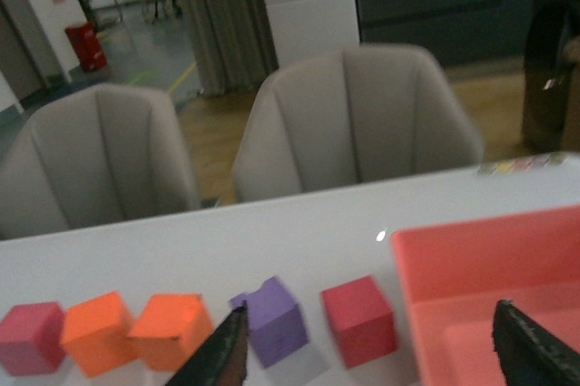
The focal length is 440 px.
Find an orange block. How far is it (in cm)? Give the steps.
Location: (99, 323)
Edge pixels: (85, 302), (112, 368)
Span in the image = √((112 - 85)² + (368 - 302)²) = 71 px
True span ≈ 8.2 cm
Depth = focal length · true span / span in the image = 440 · 8.2 / 71 = 50.8 cm
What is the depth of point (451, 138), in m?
0.838
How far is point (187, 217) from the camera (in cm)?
76.3
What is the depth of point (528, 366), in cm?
8.3
